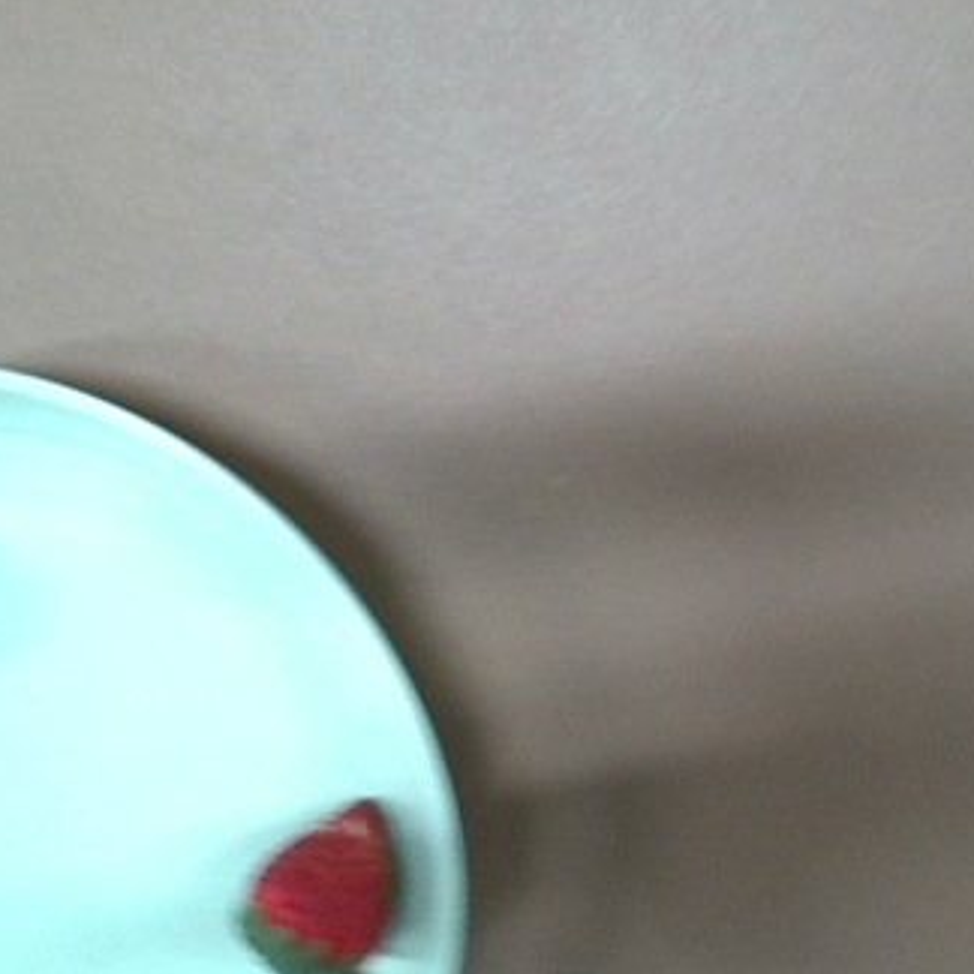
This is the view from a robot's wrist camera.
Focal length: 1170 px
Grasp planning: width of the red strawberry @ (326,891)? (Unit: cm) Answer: ~3.3 centimeters
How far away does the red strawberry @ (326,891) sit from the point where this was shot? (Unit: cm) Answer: ~22.8 centimeters
